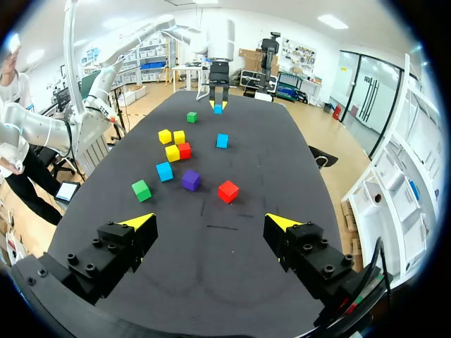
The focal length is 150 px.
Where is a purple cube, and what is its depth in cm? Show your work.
Location: (192, 179)
Endpoints: (187, 189), (195, 172)
Size in the image = √((195 − 187)² + (189 − 172)²) = 19 px
Real size ≈ 4.0 cm
Distance from the camera = focal length × real size / size in the image = 150 × 4.0 / 19 = 31.6 cm
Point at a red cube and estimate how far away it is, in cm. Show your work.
Location: (227, 191)
Endpoints: (221, 184), (235, 198)
Size in the image = √((235 − 221)² + (198 − 184)²) = 20 px
Real size ≈ 3.8 cm
Distance from the camera = focal length × real size / size in the image = 150 × 3.8 / 20 = 28.5 cm
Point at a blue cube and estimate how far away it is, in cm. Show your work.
Location: (163, 168)
Endpoints: (162, 163), (167, 179)
Size in the image = √((167 − 162)² + (179 − 163)²) = 17 px
Real size ≈ 3.8 cm
Distance from the camera = focal length × real size / size in the image = 150 × 3.8 / 17 = 33.5 cm
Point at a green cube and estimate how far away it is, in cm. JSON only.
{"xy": [141, 190], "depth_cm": 27.0}
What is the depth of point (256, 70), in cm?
319.8
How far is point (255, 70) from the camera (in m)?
3.205
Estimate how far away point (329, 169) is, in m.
1.555
